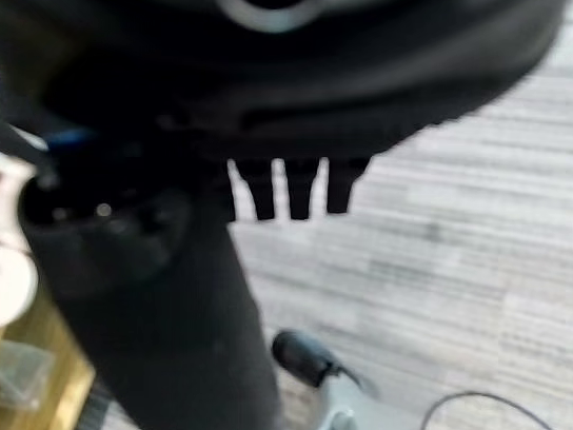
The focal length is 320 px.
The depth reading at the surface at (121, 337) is 7.5 centimeters.
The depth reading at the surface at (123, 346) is 7.7 centimeters.
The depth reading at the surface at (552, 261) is 47.6 centimeters.
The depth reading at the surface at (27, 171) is 40.1 centimeters.
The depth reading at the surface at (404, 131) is 6.2 centimeters.
